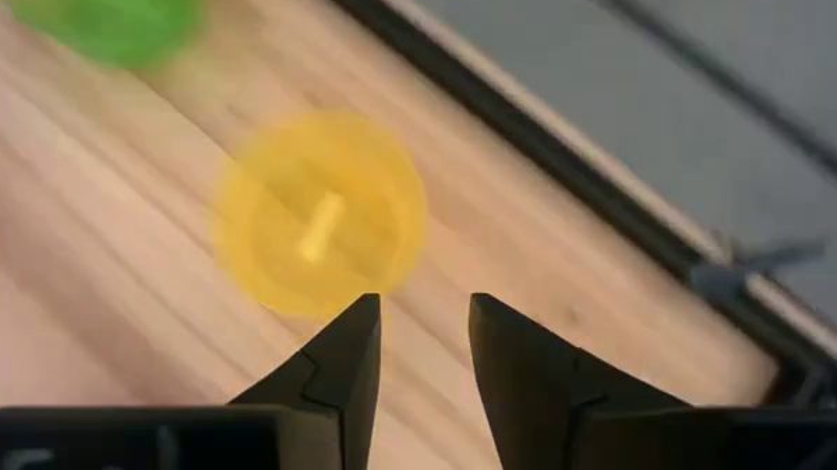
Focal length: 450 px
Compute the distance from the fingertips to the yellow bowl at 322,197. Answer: 7.7 inches.
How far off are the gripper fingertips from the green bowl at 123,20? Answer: 12.5 inches.
